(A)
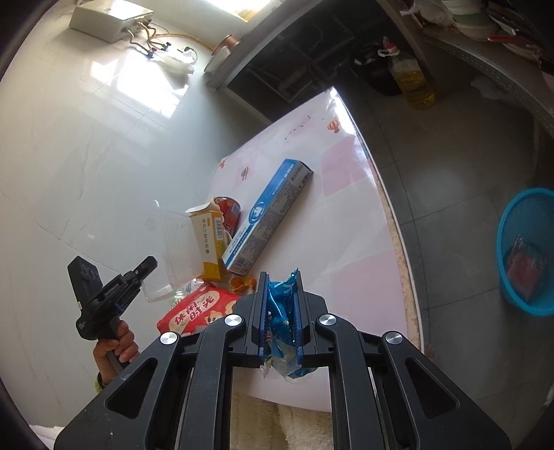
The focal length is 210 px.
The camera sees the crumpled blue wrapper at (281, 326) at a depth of 3.7 inches.
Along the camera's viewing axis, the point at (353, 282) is 7.6 inches out.
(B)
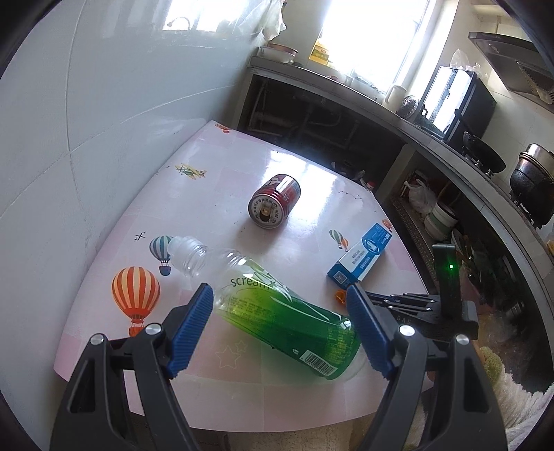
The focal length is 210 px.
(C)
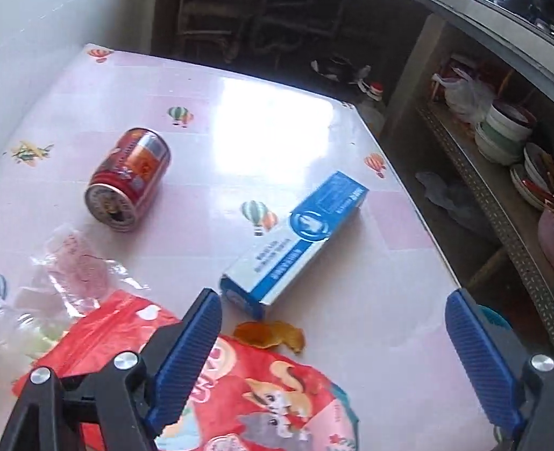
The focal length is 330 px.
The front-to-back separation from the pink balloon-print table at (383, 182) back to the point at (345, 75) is 29.1 inches.
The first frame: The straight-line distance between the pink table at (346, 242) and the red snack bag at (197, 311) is 9.6 inches.
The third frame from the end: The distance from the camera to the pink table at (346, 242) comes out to 8.7 inches.
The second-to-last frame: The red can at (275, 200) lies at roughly 12.1 inches from the camera.
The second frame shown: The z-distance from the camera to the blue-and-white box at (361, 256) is 12.5 inches.
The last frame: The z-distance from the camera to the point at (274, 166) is 16.4 inches.
